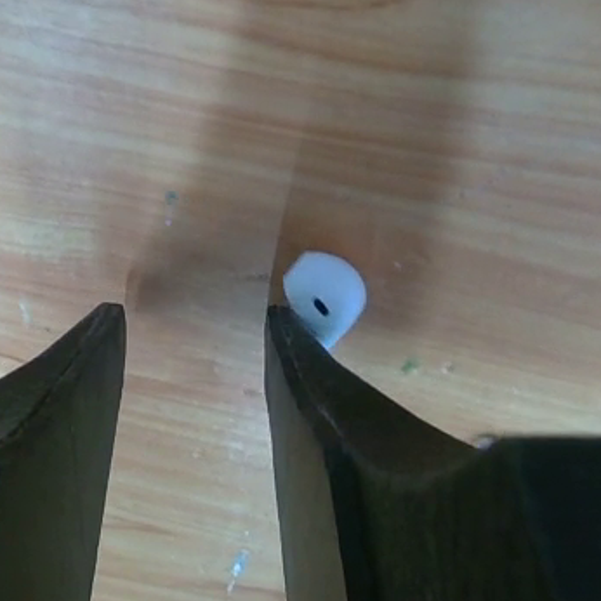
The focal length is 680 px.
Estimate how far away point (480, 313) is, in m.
0.142
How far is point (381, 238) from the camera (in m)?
0.135
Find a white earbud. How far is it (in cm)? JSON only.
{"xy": [325, 292], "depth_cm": 14.0}
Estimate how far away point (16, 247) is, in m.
0.152
